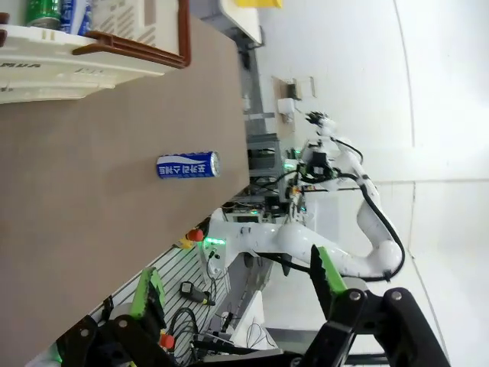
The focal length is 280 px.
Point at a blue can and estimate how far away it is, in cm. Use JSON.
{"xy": [186, 164], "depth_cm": 54.1}
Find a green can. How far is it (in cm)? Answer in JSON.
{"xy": [43, 11], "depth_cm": 22.7}
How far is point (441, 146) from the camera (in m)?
3.274
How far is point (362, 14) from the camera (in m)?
3.287
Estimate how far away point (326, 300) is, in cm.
11.7
